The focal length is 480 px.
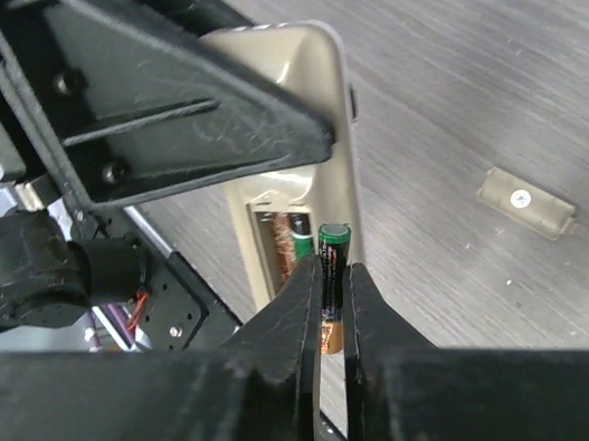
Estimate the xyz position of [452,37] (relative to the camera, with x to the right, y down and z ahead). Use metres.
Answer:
(0.106, -0.124, 0.314)

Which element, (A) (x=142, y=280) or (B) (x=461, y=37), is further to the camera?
(A) (x=142, y=280)

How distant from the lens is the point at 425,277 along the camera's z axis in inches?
12.92

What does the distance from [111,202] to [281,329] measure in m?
0.093

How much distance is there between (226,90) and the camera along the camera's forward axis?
14.1cm

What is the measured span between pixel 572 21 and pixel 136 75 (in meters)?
0.259

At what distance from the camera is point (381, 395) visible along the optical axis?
0.041 meters

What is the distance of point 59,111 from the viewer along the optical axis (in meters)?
0.150

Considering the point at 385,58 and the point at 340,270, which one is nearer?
the point at 340,270

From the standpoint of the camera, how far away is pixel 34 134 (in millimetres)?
152

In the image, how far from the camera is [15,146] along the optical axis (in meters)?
0.156

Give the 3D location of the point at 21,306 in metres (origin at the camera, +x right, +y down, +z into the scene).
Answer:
(-0.197, 0.063, 0.372)

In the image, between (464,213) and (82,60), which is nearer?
(82,60)

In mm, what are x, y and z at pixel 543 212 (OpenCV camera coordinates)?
(153, -5, 282)

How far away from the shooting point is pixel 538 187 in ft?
0.934

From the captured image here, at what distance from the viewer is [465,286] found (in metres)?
0.312

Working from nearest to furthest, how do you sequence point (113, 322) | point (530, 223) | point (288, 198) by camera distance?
1. point (288, 198)
2. point (530, 223)
3. point (113, 322)

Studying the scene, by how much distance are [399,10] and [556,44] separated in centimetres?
11.1

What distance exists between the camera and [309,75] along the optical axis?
0.142m

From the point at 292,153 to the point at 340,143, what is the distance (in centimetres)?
1.8

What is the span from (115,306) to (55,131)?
1.310 feet

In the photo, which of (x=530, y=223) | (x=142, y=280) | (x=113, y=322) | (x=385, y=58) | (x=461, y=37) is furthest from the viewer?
(x=113, y=322)

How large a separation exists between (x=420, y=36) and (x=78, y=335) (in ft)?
1.539
